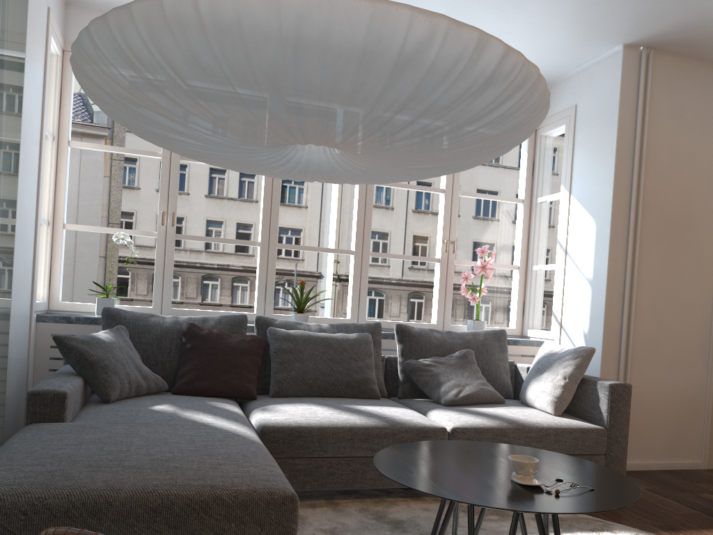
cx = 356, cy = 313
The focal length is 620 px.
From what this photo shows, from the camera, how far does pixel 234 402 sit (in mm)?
3322

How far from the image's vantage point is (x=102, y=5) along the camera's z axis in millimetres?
3928

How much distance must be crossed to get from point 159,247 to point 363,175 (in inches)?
92.0

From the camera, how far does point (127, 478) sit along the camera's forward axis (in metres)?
1.83

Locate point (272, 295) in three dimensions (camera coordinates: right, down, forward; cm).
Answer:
(-59, -13, 434)

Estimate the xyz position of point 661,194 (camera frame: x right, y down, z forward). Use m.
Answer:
(2.04, -0.80, 4.13)

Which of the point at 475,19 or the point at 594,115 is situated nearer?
the point at 475,19

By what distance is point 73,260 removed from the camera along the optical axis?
5658 centimetres

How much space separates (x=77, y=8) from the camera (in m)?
3.92

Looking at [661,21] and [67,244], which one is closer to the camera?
[661,21]

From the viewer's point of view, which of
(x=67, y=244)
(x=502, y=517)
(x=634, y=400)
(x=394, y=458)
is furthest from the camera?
(x=67, y=244)

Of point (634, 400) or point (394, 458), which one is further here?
point (634, 400)

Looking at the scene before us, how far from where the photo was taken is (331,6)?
130cm

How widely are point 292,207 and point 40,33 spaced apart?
55.4 meters

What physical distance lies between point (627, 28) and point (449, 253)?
1.86 meters

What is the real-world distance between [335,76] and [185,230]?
5946cm

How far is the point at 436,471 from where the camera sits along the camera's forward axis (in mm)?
1952

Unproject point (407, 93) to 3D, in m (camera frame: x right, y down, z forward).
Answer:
(0.12, -0.53, 1.50)

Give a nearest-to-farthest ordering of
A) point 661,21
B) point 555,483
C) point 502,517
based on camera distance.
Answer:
point 555,483 → point 502,517 → point 661,21

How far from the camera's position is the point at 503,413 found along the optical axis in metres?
3.44

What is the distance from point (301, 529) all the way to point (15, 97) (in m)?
2.37

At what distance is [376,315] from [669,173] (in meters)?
50.4

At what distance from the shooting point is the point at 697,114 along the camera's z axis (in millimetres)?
4196
